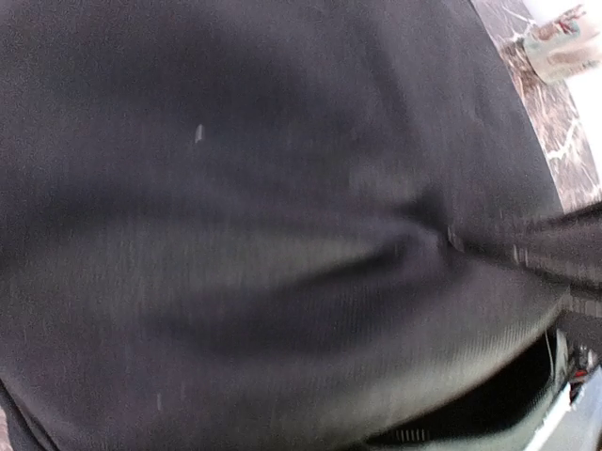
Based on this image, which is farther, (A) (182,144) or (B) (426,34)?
(B) (426,34)

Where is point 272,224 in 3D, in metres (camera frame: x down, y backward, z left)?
(-0.001, -0.070, 0.004)

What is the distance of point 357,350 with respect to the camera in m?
0.064

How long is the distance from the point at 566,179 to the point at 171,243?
18.20 inches

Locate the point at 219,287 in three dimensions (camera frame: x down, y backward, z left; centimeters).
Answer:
(1.2, -6.5, 1.5)

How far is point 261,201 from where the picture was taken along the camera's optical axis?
7.0cm

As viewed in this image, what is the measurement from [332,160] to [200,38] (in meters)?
0.044

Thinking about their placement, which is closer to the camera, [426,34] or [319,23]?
[319,23]

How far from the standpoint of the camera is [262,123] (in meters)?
0.073

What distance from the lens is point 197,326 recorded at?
0.061 meters

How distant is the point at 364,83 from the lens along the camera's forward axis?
8.6 cm

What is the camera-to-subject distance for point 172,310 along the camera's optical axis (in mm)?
61

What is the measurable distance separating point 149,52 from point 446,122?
0.320 ft

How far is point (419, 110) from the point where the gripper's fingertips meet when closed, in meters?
0.101

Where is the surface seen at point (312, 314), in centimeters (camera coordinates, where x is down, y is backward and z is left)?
(1.9, -6.9, -0.4)

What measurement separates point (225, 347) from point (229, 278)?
0.014 metres

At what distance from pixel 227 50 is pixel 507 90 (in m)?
0.139

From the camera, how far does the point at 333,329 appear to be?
6.7cm

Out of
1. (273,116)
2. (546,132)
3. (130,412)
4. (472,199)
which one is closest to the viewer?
(130,412)

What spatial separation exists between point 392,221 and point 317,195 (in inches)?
0.88

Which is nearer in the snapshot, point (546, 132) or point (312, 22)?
point (312, 22)

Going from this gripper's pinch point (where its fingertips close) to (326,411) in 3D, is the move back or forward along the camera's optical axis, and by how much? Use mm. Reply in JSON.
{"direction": "back", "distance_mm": 35}

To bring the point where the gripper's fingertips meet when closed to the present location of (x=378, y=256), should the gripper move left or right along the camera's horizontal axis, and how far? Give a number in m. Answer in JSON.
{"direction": "right", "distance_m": 0.019}

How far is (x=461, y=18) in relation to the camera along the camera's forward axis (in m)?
0.125

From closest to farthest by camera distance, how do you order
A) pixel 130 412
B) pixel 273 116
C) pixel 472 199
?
pixel 130 412
pixel 273 116
pixel 472 199

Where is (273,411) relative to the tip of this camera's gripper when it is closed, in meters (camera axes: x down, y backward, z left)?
(-0.017, 0.036, 0.006)

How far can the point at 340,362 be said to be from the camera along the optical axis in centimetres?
6.2
